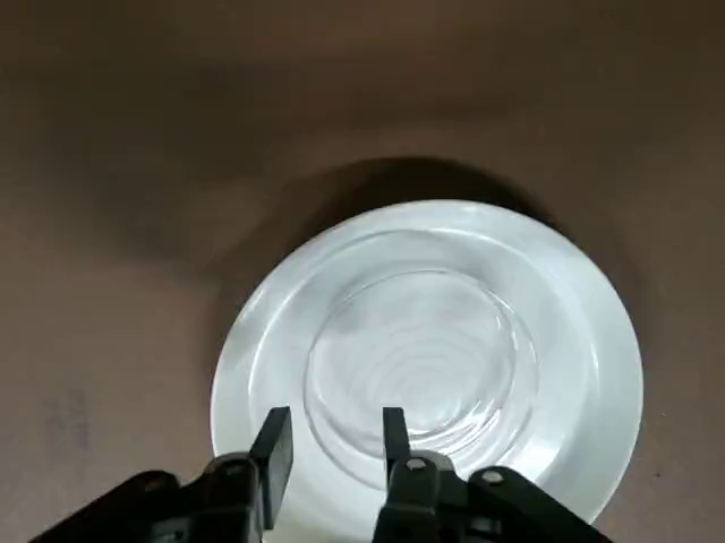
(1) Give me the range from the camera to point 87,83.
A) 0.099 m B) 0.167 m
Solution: B
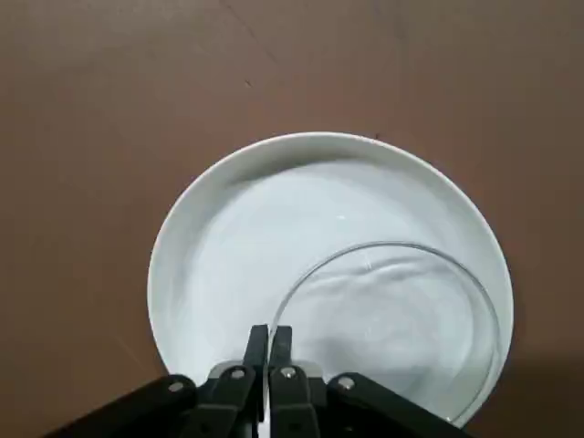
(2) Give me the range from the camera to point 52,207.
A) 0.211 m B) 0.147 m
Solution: A
